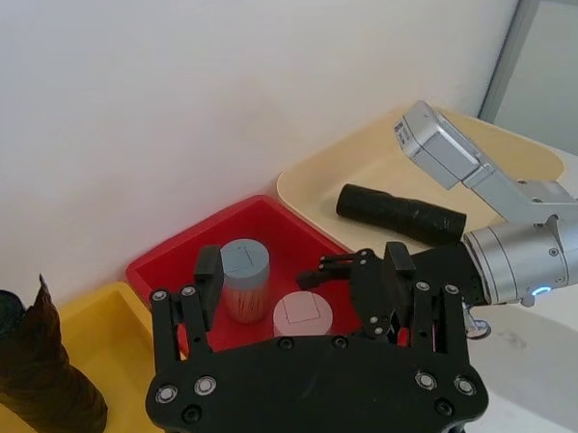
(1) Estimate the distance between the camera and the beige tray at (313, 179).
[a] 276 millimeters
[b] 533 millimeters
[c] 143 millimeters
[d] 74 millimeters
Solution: b
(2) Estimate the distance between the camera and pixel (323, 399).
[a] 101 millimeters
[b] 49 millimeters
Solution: a
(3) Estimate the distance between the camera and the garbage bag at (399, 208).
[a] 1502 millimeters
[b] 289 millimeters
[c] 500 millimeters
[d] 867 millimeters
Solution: c
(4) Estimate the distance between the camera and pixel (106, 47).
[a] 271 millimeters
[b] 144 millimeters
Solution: a
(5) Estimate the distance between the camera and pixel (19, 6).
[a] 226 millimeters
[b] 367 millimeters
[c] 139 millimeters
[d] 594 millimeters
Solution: a
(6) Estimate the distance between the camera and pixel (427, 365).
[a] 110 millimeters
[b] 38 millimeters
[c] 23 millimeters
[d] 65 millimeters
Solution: a
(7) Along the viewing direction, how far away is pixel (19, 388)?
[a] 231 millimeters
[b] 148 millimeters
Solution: a
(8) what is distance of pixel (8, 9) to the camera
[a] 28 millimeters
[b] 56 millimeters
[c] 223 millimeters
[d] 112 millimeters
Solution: c
